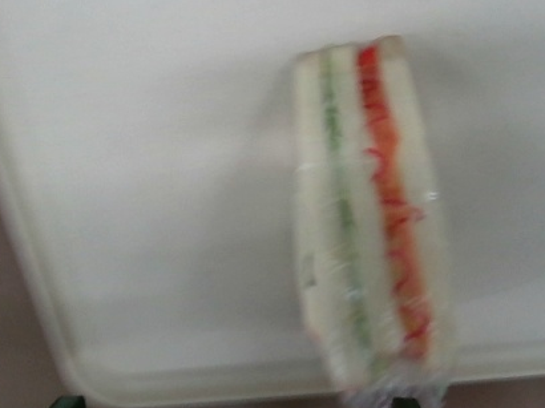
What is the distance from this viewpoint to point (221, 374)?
1.034 feet

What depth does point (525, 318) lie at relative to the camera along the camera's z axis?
30.0 centimetres

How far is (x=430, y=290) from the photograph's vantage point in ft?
0.601

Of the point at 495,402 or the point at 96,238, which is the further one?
the point at 495,402

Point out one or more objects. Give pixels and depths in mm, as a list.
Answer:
- sandwich [372,210]: 189 mm

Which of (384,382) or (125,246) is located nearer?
(384,382)

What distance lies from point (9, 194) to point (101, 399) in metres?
0.137

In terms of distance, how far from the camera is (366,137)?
0.663 ft

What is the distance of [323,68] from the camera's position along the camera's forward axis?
0.771ft

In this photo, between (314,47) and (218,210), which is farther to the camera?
(218,210)

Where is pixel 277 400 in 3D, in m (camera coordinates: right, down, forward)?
(0.003, 0.128, 0.327)

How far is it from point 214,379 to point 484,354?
0.552 ft

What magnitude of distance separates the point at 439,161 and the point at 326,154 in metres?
0.088

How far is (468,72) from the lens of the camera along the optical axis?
0.246 meters

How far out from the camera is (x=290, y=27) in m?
0.239

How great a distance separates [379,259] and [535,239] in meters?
0.142

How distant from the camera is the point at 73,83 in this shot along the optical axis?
24.9 centimetres

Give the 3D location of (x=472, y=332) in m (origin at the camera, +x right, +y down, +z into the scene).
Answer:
(0.121, 0.078, 0.304)
